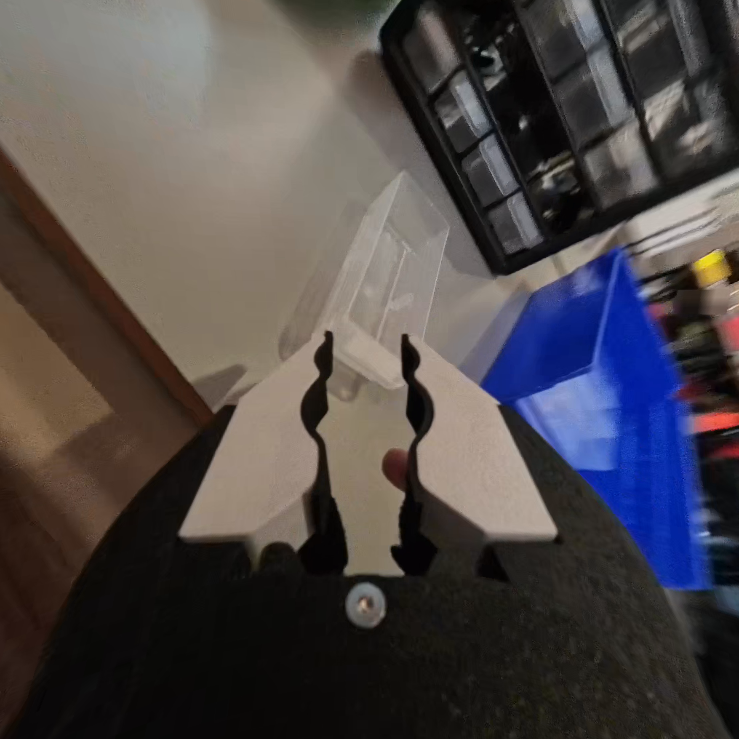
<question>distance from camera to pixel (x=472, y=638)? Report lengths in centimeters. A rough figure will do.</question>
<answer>Maybe 5 centimeters.</answer>
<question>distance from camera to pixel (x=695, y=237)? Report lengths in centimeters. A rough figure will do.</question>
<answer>Maybe 427 centimeters.</answer>
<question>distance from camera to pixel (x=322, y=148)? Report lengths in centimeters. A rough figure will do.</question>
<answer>Maybe 25 centimeters.</answer>
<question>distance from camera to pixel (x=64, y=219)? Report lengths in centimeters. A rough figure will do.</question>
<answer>Maybe 14 centimeters.</answer>
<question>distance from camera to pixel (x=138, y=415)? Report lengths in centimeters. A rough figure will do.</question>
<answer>Maybe 16 centimeters.</answer>
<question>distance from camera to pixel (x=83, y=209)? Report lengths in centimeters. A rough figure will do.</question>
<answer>Maybe 14 centimeters.</answer>
